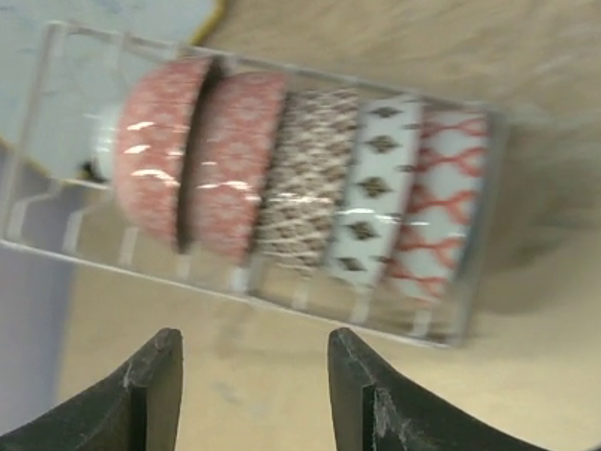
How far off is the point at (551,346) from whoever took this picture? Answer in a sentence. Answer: Relative to the camera, the point at (551,346) sits at a depth of 34.4 centimetres.
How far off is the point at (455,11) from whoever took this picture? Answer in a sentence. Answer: Relative to the camera, the point at (455,11) sits at a depth of 44.1 centimetres.
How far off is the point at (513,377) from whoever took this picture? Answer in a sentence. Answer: Relative to the camera, the point at (513,377) sits at a depth of 35.2 centimetres.
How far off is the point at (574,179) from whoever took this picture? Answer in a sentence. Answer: Relative to the camera, the point at (574,179) sits at a depth of 36.0 centimetres.
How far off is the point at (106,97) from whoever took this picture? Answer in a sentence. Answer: Relative to the camera, the point at (106,97) sits at a depth of 63.8 centimetres.
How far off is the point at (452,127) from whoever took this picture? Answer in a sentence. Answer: Relative to the camera, the point at (452,127) sits at a depth of 30.6 centimetres.
